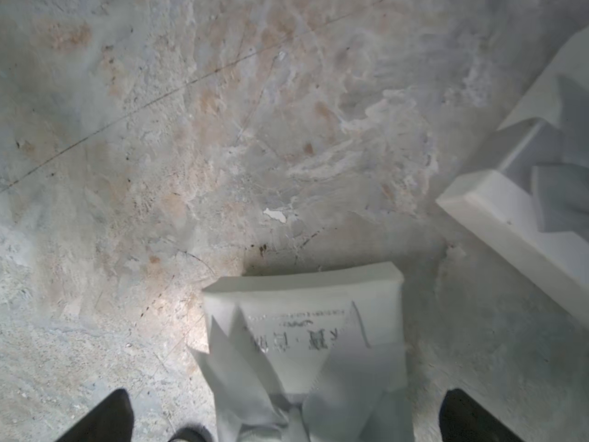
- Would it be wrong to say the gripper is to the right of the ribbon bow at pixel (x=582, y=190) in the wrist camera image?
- yes
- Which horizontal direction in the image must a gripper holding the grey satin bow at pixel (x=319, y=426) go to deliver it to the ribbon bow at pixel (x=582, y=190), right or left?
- right
